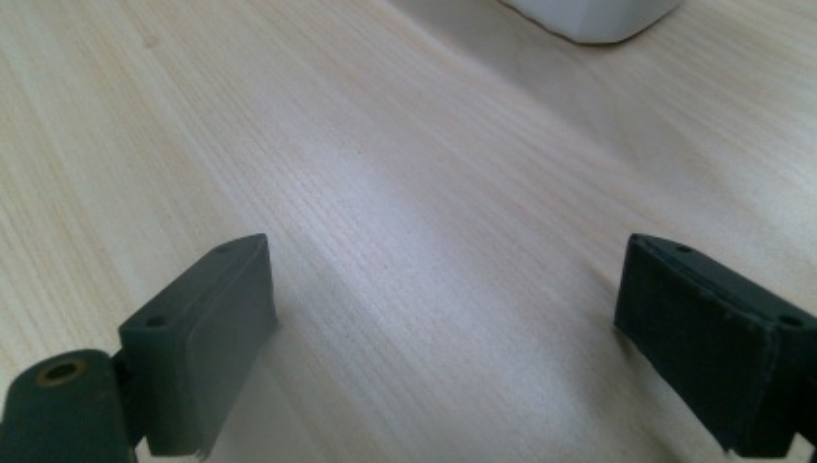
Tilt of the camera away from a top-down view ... 28°
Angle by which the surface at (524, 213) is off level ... 0°
